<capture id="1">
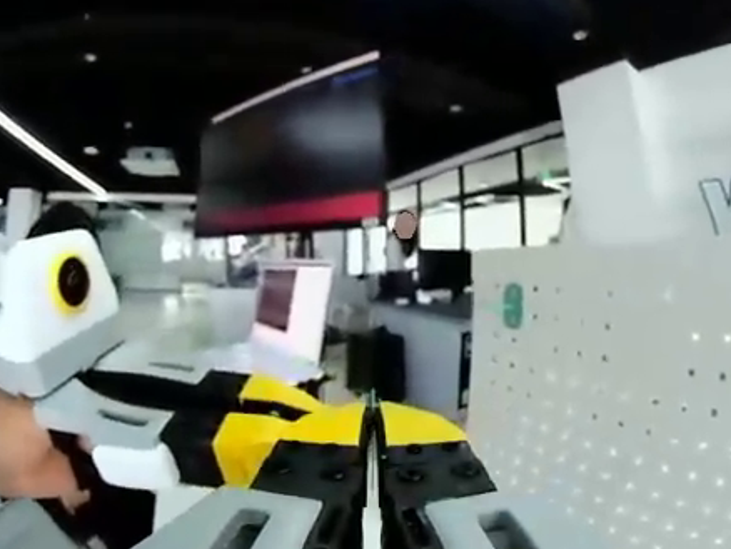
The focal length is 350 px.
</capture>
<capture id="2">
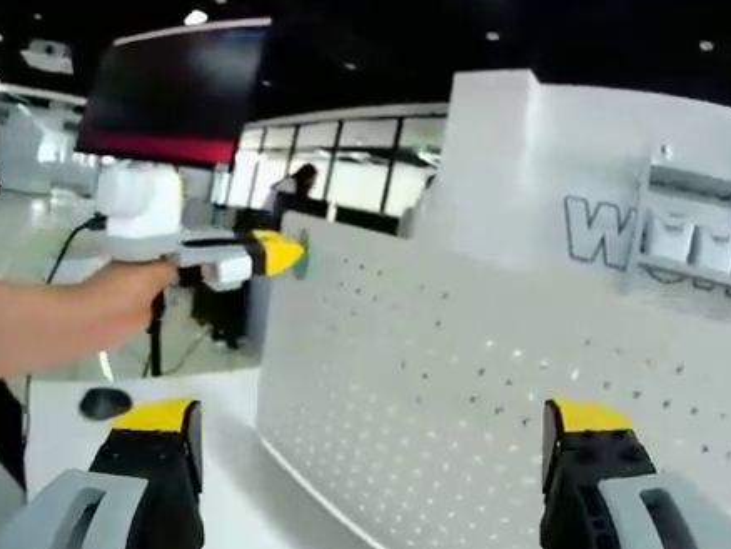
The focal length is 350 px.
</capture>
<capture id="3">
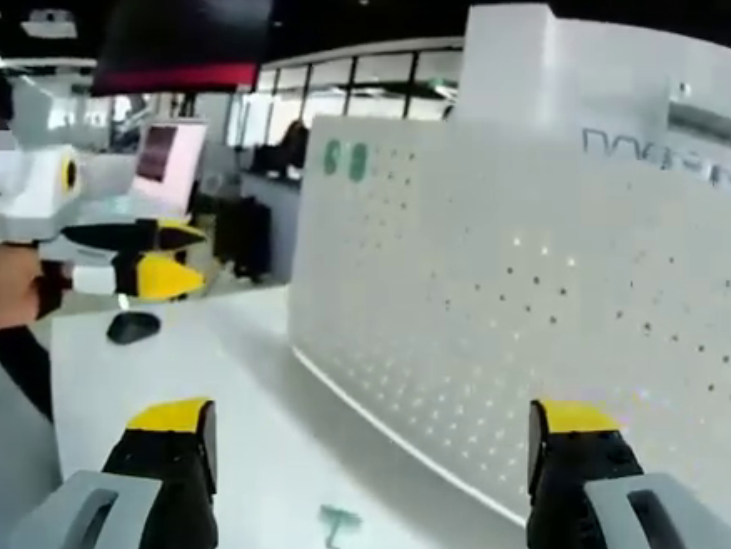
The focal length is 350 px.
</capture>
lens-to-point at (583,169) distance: 0.2 m
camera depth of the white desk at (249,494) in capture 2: 0.4 m
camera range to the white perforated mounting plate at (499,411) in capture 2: 0.3 m
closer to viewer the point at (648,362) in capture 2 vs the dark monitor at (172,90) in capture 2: the point at (648,362) in capture 2
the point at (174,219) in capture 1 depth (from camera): 4.7 m
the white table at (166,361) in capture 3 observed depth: 0.5 m
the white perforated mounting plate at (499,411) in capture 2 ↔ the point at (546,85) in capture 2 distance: 3.0 m
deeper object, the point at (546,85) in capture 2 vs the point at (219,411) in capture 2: the point at (546,85) in capture 2
